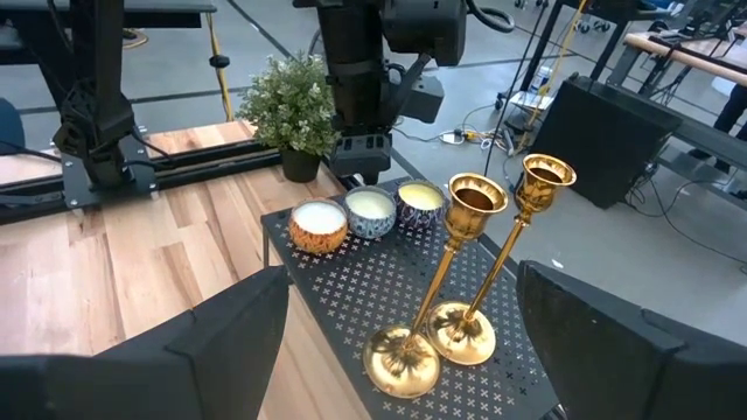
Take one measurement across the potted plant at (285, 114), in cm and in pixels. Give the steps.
True size ≈ 21.1 cm
Edge pixels: (281, 60), (290, 180)
Apparent size = sqrt((290 - 281)^2 + (180 - 60)^2) = 120 px
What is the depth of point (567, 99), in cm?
215.5
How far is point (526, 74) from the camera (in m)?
2.954
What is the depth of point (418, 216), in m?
0.446
